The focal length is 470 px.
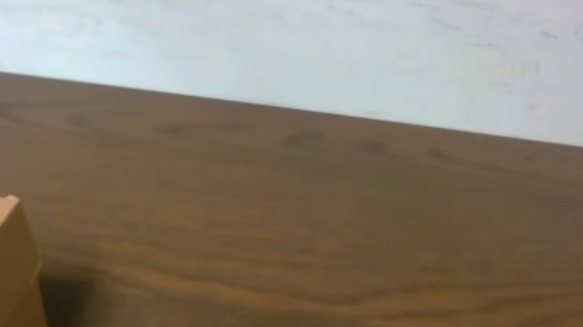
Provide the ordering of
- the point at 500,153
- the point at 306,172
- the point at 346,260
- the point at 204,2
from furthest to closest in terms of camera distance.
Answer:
the point at 500,153 → the point at 204,2 → the point at 306,172 → the point at 346,260

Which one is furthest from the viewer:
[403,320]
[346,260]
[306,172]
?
[306,172]

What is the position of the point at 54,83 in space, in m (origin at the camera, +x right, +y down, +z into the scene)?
(-0.297, -0.100, 0.580)

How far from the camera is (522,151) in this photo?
59.4cm

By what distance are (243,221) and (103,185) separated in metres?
0.130

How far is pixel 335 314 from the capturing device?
0.318 meters

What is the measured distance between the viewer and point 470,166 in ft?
1.779

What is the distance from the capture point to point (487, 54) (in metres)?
0.571

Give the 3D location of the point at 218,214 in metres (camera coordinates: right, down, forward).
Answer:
(-0.062, 0.044, 0.397)

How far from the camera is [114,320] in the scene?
0.932 feet

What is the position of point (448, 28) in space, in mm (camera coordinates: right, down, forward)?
(176, -151, 555)

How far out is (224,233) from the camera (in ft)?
1.235

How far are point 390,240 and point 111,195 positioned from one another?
0.242 meters

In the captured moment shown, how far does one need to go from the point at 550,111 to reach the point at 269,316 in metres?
0.476

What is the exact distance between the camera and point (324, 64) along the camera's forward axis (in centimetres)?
57.3

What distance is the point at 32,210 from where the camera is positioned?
0.365 m

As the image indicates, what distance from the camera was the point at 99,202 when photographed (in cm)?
38.6

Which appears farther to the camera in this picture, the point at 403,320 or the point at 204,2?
the point at 204,2

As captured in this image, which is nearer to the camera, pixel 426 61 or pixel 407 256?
pixel 407 256

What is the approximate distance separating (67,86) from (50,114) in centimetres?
7.9

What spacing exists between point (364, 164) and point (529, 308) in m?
0.214

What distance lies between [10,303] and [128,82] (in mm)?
415

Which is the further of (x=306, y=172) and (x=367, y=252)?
(x=306, y=172)
